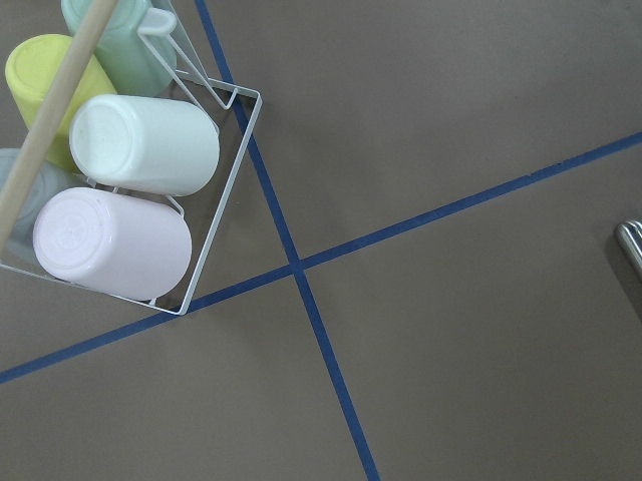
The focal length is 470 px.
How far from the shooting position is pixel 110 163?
296mm

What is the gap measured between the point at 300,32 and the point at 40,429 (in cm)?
44.9

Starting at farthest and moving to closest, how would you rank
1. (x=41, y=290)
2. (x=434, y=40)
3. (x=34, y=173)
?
(x=434, y=40)
(x=41, y=290)
(x=34, y=173)

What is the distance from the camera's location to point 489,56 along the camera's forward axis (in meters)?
0.465

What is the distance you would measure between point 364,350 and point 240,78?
0.294 metres

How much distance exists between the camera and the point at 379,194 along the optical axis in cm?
44.0

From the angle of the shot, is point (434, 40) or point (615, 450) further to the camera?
point (434, 40)

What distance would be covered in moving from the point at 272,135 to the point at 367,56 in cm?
12.7

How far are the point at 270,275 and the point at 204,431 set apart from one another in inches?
5.75

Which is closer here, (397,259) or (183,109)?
(183,109)

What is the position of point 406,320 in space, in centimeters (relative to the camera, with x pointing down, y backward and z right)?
(6.8, -41.4, 7.6)

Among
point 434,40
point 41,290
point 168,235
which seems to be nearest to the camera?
point 168,235

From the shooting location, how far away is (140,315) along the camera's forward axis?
1.398 feet

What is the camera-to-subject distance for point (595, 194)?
0.430 m

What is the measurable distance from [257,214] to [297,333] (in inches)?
4.61

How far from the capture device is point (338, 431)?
0.397 meters

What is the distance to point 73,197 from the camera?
0.282m

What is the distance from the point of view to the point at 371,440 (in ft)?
1.292

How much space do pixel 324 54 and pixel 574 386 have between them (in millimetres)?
386

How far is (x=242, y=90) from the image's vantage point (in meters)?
0.464

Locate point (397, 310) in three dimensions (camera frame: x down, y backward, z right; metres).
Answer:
(0.060, -0.416, 0.068)

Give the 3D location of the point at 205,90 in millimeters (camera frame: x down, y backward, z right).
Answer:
(-155, -472, -118)

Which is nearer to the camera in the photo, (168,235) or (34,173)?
(34,173)
